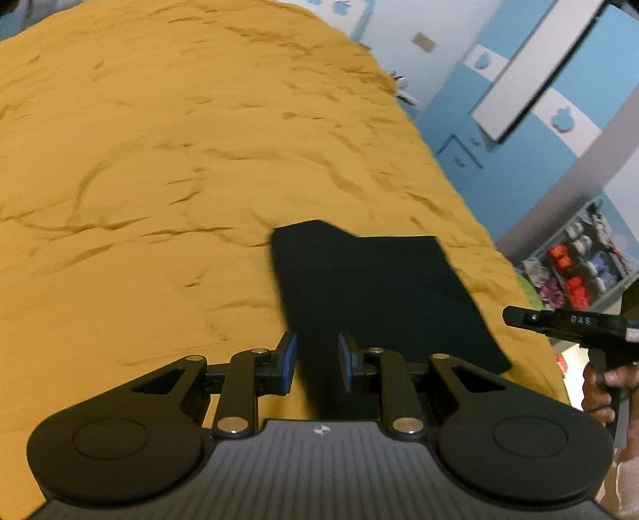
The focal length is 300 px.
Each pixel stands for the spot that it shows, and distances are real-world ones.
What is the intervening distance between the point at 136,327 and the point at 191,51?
79.6 centimetres

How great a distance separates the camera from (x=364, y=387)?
0.098 metres

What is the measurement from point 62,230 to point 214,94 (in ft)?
1.340

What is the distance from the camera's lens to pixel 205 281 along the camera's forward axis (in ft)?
0.823

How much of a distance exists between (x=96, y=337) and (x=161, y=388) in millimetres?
151

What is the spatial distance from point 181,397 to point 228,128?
0.453 meters

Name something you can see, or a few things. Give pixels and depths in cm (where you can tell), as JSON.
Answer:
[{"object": "black pants", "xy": [375, 291]}, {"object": "yellow bedspread", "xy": [159, 168], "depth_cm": 31.8}]

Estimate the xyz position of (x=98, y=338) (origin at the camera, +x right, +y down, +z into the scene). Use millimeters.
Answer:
(-164, 55, 174)

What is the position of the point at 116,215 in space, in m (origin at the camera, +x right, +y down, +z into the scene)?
(-0.207, -0.052, 0.253)

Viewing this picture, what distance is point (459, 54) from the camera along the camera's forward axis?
154.8cm

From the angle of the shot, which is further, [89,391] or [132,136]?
[132,136]

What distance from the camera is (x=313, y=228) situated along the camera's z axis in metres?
0.339

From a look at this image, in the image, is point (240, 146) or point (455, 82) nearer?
point (240, 146)

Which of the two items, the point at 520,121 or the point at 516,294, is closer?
the point at 516,294

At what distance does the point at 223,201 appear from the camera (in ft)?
1.081

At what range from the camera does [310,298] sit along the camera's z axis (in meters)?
0.269

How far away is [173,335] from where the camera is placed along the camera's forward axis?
20.6 centimetres

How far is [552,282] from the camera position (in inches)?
50.05
